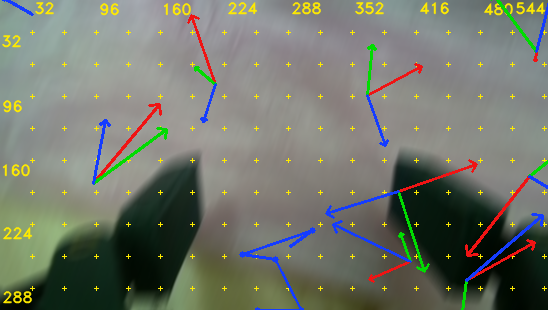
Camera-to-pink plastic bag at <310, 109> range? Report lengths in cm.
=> 13.9 cm.
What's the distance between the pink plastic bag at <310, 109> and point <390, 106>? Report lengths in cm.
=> 4.1 cm.
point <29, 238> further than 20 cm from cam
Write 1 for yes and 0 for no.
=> 0
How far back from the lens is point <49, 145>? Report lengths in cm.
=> 12.6 cm.
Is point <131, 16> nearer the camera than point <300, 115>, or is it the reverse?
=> Point <300, 115>.
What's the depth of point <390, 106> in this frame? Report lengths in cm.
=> 14.1 cm.
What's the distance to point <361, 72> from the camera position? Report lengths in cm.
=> 15.2 cm.
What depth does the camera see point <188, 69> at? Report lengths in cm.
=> 15.3 cm.
